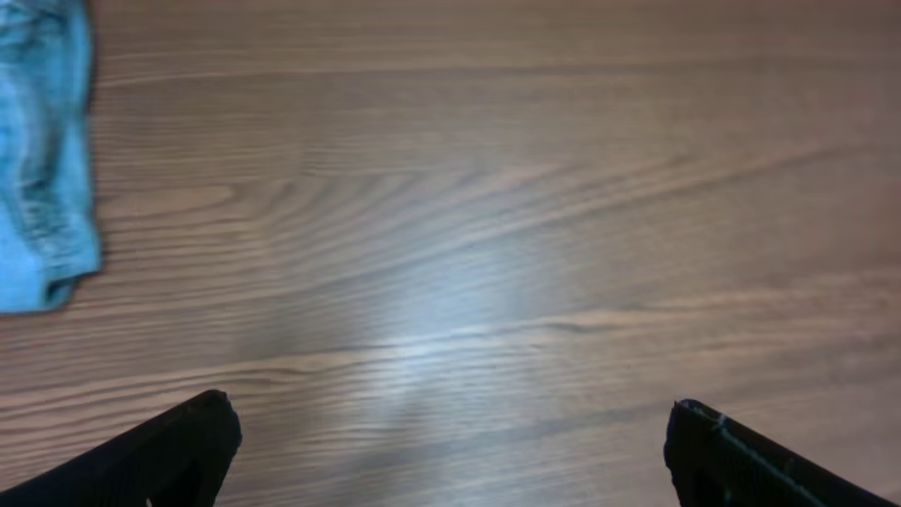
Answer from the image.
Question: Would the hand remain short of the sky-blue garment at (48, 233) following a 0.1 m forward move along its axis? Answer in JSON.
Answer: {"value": true}

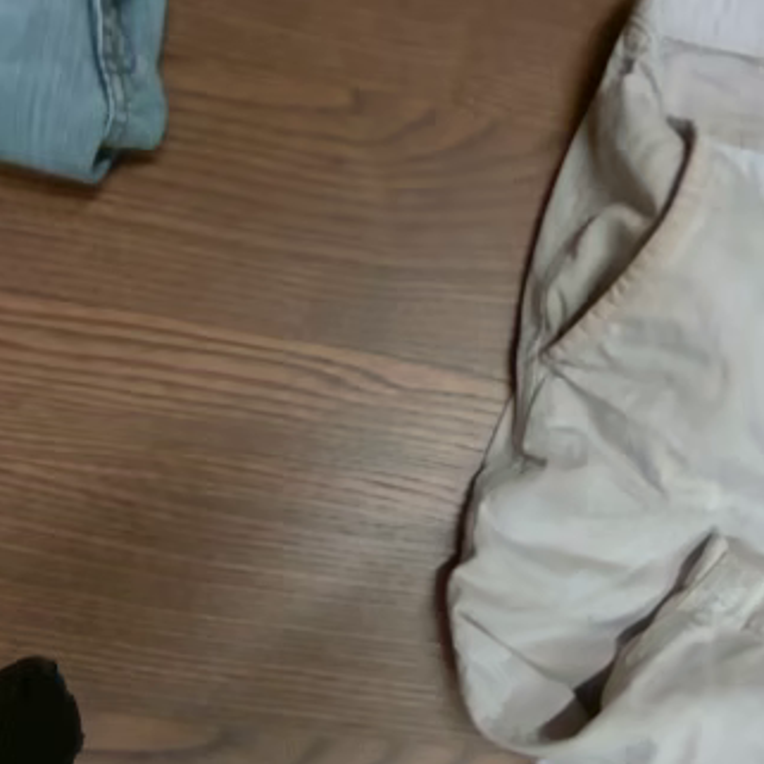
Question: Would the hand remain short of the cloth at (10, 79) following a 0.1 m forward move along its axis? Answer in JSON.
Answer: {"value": true}

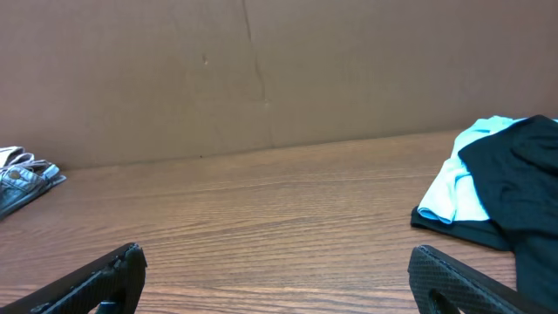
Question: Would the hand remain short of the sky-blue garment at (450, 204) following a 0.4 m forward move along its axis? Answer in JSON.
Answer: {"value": false}

